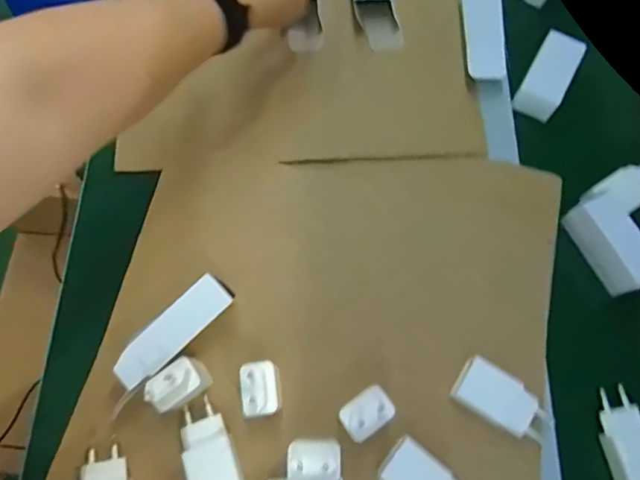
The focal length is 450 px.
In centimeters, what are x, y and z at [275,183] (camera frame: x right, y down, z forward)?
(-4.7, -5.9, 48.0)

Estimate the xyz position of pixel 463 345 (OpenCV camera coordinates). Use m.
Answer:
(0.145, 0.106, 0.457)

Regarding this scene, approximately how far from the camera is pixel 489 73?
485mm

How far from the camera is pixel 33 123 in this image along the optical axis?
23.5 cm

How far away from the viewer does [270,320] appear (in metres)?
0.47

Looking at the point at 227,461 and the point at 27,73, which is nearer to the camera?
the point at 27,73

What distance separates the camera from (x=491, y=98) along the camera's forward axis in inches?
19.38

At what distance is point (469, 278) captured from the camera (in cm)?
47.7

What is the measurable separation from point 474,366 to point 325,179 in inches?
9.33

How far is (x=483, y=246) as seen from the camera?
0.48 meters

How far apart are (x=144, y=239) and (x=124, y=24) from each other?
21.3cm

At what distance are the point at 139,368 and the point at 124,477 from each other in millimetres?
87

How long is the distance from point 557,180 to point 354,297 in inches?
9.60

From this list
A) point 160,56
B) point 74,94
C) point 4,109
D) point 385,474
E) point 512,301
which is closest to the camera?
point 4,109

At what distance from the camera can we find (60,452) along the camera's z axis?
389 millimetres

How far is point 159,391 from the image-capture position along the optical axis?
1.114 ft

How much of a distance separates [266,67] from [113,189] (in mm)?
211

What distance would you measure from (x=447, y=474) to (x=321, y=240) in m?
0.25

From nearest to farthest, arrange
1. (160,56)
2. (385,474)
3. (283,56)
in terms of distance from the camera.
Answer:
(160,56)
(385,474)
(283,56)

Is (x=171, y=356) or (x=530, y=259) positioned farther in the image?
(x=530, y=259)

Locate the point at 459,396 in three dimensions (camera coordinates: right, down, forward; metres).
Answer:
(0.114, 0.127, 0.369)

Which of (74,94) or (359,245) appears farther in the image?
(359,245)

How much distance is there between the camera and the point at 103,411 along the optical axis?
389mm
